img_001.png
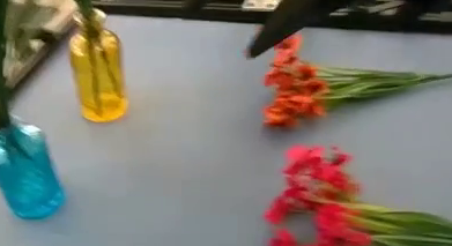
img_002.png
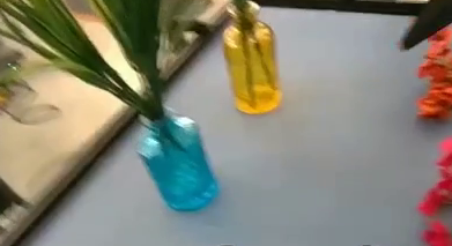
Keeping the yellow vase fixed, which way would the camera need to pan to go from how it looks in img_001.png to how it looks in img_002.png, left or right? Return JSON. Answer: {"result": "left"}
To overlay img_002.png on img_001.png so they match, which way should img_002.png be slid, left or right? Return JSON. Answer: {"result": "left"}
